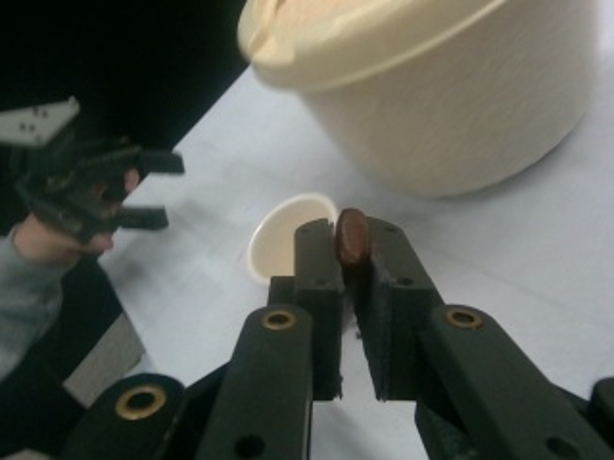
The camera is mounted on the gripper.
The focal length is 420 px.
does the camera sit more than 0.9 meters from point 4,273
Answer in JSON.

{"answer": false}

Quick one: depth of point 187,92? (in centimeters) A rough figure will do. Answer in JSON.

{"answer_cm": 124}

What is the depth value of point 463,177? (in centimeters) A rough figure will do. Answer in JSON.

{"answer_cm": 24}

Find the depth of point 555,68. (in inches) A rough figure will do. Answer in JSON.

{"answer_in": 8}

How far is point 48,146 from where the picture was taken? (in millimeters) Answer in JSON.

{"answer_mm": 339}

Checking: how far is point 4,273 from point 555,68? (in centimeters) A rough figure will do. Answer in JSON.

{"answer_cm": 46}

